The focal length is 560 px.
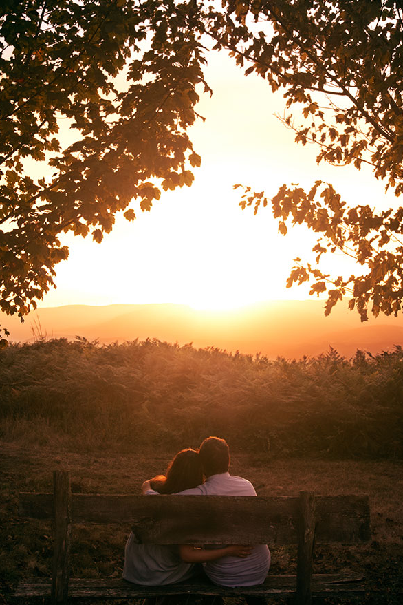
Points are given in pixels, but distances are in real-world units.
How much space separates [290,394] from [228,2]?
9654 mm

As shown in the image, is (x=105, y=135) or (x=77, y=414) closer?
(x=105, y=135)

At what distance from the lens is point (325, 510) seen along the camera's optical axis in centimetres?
516

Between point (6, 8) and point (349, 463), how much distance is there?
11104 mm

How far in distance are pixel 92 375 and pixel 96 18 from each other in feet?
34.7

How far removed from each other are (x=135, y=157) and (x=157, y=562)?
4431mm

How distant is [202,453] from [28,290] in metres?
3.39

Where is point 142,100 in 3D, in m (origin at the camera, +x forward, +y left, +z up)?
(6.90, 0.72, 2.47)

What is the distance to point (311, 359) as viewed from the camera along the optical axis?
16.4m

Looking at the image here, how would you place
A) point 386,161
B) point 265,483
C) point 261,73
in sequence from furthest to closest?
1. point 265,483
2. point 261,73
3. point 386,161

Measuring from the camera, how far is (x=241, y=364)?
16426mm

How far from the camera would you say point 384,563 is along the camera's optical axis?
7.19 m

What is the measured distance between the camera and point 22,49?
22.3 feet

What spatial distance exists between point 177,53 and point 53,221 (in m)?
2.62

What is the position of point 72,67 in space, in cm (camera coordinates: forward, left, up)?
(719, 164, 299)

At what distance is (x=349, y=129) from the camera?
27.9ft

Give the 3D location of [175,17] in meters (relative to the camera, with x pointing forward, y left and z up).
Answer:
(6.99, 0.32, 3.54)

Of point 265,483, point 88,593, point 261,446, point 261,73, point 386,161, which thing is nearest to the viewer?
point 88,593

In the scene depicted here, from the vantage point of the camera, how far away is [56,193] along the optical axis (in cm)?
638

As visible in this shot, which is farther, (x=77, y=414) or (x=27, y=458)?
(x=77, y=414)

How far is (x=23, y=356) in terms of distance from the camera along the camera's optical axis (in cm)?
1744

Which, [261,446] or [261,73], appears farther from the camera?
[261,446]

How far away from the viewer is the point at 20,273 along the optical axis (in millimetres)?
6725
